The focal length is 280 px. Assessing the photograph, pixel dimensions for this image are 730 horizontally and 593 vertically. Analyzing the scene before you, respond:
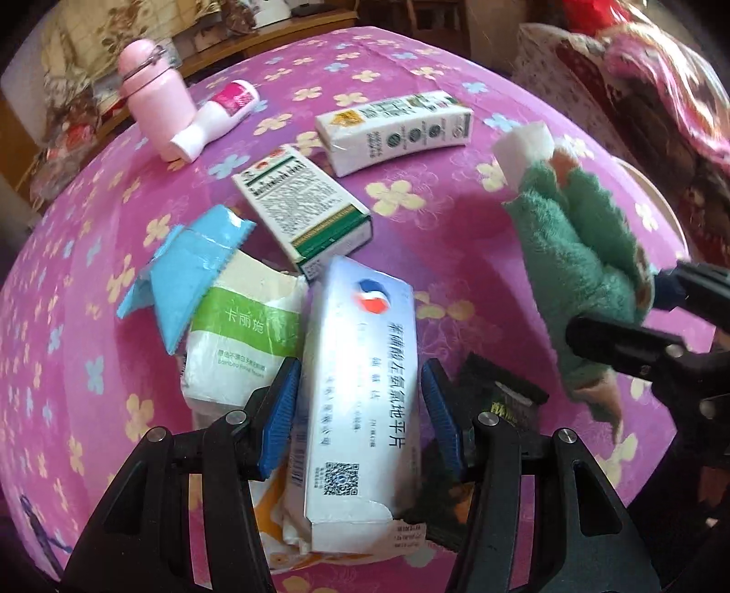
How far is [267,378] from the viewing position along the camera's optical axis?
109 mm

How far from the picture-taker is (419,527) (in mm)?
72

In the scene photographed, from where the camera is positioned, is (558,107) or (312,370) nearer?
(312,370)

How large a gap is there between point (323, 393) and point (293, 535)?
57 mm

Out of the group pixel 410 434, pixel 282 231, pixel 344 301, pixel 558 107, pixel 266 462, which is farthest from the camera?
pixel 558 107

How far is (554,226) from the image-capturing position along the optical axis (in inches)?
4.15

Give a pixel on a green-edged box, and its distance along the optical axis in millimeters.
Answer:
(306, 205), 154 millimeters

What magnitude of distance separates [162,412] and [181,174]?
23.8 centimetres

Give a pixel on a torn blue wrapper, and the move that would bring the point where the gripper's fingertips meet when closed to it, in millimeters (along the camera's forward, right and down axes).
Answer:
(192, 269), offset (-21, -76, -48)

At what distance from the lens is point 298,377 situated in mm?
107

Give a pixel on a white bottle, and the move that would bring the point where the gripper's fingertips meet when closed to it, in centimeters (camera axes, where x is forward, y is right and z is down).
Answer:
(219, 119), offset (9.6, -15.1, -22.6)

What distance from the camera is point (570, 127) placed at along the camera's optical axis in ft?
0.721

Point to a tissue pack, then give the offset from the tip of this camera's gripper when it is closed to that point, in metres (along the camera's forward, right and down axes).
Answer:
(242, 329), offset (-0.020, -0.050, -0.022)

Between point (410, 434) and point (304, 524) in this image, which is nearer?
point (304, 524)

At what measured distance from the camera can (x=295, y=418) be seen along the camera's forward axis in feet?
0.316

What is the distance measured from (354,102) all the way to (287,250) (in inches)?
8.55

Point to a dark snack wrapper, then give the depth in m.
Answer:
[502,397], 0.117 m

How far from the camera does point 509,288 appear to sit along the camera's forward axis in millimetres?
150

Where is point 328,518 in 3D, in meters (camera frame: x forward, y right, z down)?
(0.070, -0.011, 0.071)

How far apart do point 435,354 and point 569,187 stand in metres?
0.117

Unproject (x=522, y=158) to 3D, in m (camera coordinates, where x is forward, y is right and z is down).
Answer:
(0.130, 0.094, -0.082)

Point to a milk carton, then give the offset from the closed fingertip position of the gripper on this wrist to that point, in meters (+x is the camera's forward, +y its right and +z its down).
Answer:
(397, 130), offset (0.041, 0.026, -0.153)

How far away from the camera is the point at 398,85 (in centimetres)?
26.1
